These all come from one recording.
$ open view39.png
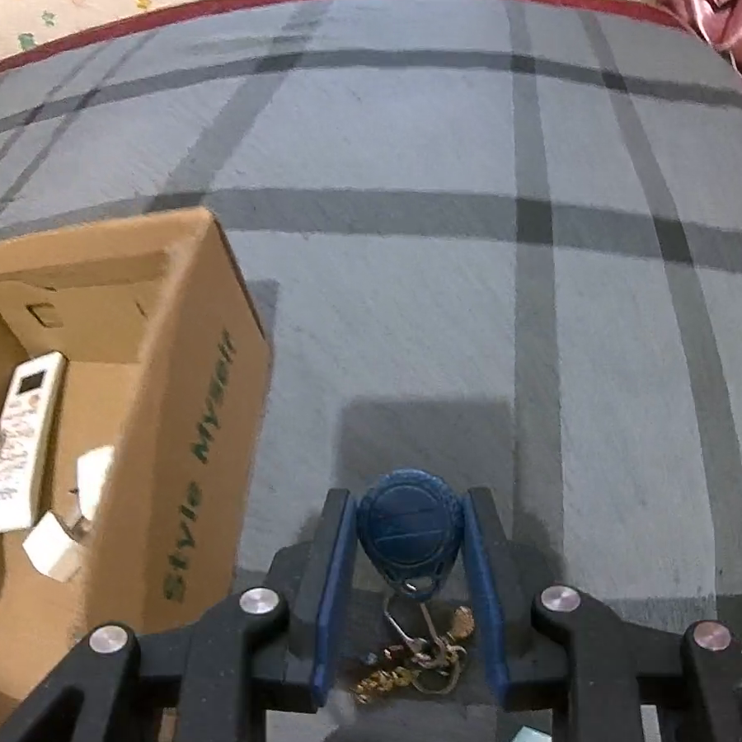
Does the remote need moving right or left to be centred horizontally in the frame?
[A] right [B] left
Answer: A
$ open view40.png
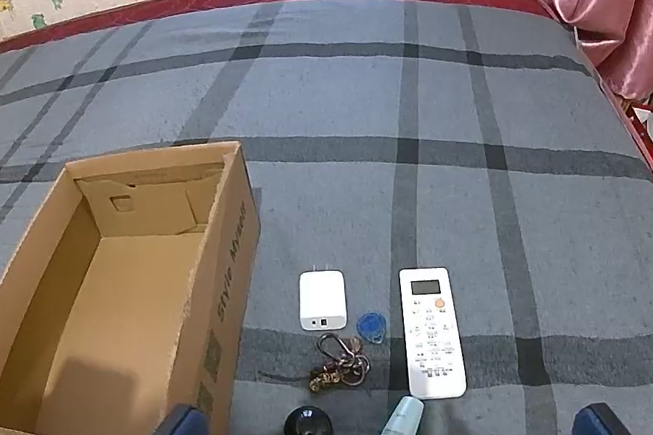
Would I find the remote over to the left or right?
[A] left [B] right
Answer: B
